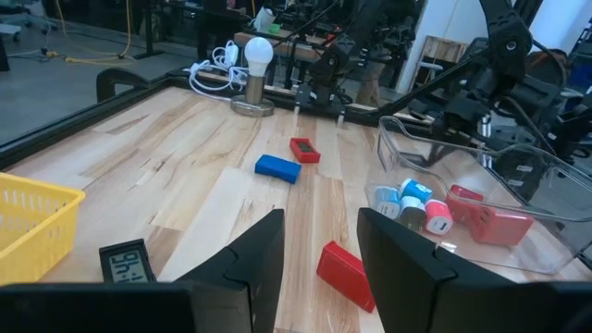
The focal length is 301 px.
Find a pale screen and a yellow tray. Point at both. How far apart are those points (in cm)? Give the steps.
Pale screen: at (127, 264), depth ≈ 24.7 cm
Yellow tray: at (27, 217), depth ≈ 25.1 cm
Difference in the image plane ≈ 9.5 cm
Depth difference = 25.1 - 24.7 = 0.4 cm
Distance = sqrt(difference in the image plane^2 + depth difference^2) = sqrt(9.5^2 + 0.4^2) = 9.5 cm
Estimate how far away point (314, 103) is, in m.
0.732
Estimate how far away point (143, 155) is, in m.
0.427
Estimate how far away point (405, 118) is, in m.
0.788
